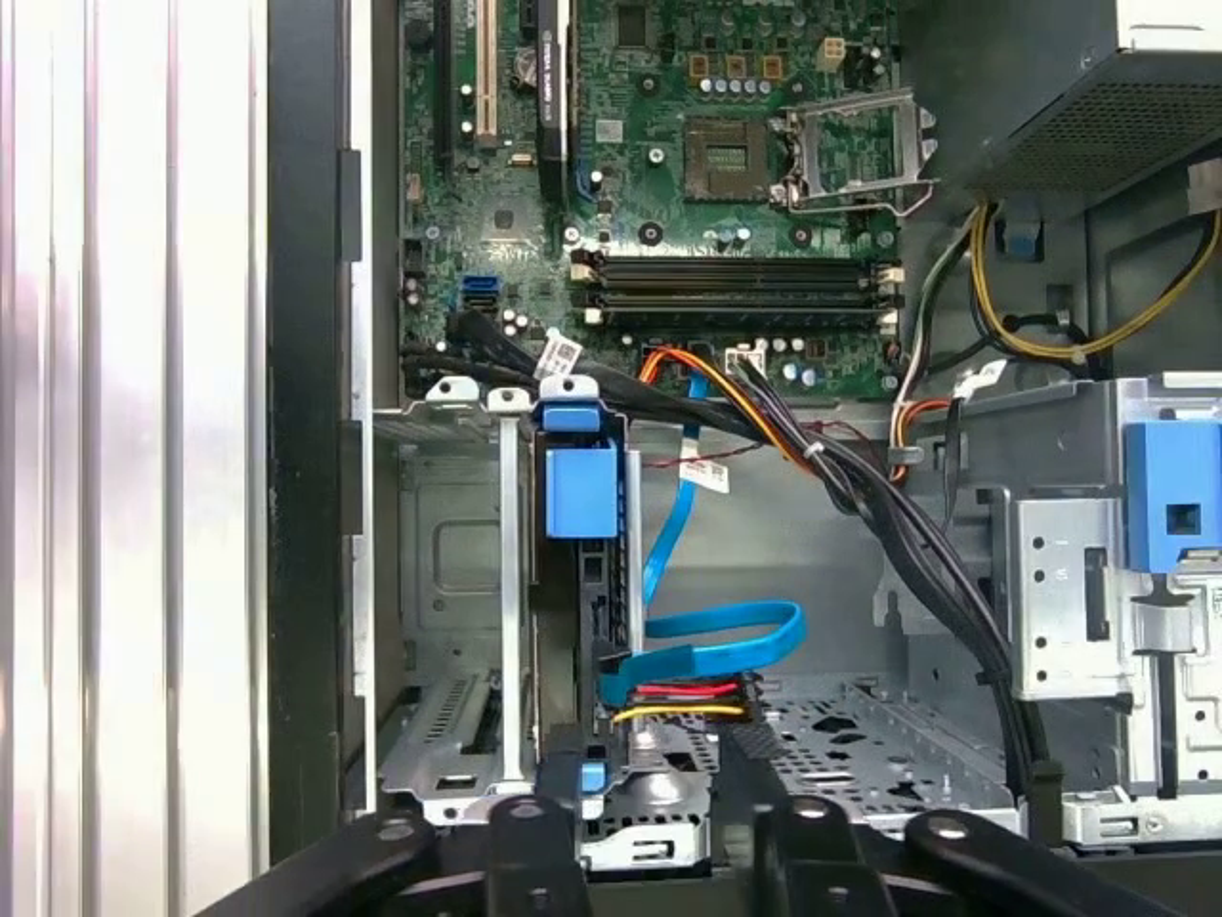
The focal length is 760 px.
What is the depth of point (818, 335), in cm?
37.2
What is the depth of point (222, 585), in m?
0.371
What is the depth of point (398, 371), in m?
0.357
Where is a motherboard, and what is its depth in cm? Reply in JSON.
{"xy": [638, 176], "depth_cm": 37.1}
